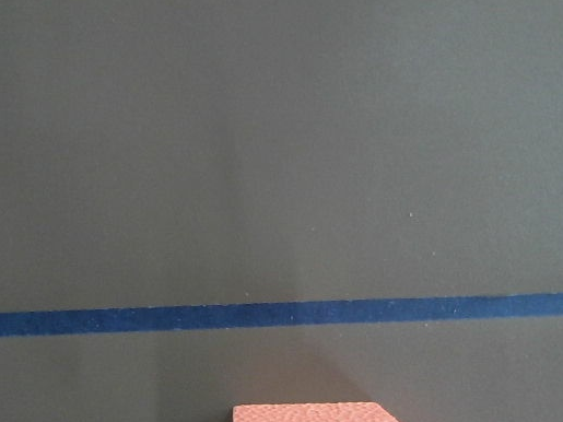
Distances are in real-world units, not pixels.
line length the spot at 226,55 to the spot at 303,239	85 mm
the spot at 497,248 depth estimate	219 mm
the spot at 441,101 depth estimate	223 mm
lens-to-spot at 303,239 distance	212 mm
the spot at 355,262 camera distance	213 mm
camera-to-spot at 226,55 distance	218 mm
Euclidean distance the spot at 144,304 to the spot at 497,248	150 mm
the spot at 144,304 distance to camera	204 mm
